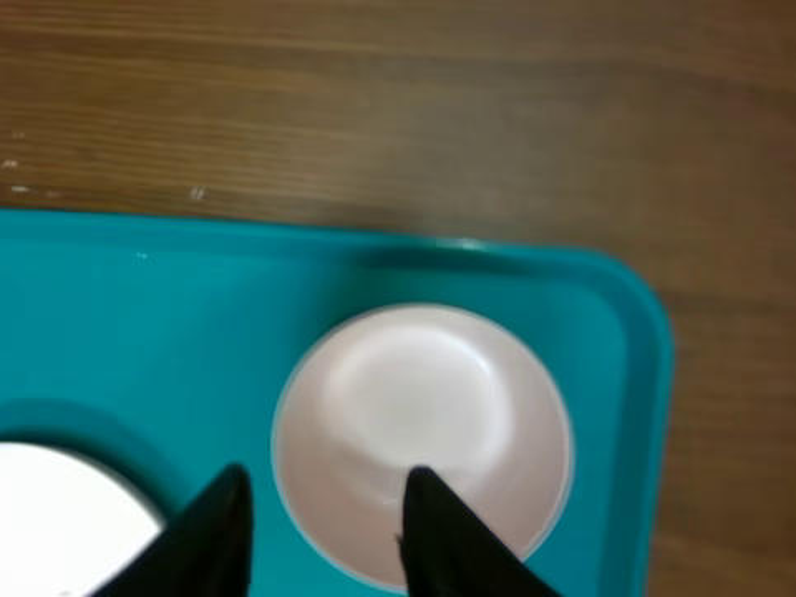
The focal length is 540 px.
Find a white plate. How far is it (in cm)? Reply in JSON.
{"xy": [420, 388], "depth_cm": 25.5}
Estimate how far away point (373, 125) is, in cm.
25.6
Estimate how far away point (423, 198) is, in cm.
25.7
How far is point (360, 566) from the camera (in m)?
0.225
